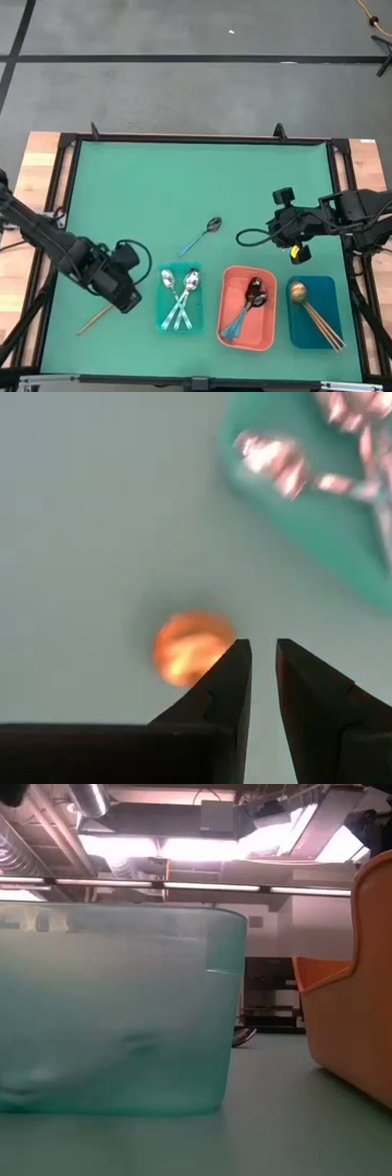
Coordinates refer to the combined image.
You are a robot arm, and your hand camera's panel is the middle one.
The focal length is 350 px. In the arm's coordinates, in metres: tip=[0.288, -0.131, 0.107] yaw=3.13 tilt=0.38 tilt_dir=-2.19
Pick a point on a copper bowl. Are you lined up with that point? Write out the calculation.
Copper bowl: pixel (190, 645)
Where the gripper would land: (203, 614)
Gap right in the picture: about -0.010 m
Gap up in the picture: about -0.018 m
Picture right, in the arm's axes = (cos(yaw), sin(yaw)) = (cos(3.13), sin(3.13)) = (-1.000, 0.012)
Picture up, in the arm's axes = (-sin(yaw), cos(yaw)) = (-0.012, -1.000)
Move = gap right * picture right + gap up * picture up = -0.010 * (-1.000, 0.012) + (-0.018) * (-0.012, -1.000) = (0.010, 0.018) m
Goal = tip + move = (0.288, -0.131) + (0.010, 0.018) = (0.298, -0.113) m
Length of the move = sqrt(0.010^2 + 0.018^2) = 0.021 m
Lined up (within 0.02 m)? 0.021 >= 0.02, so no
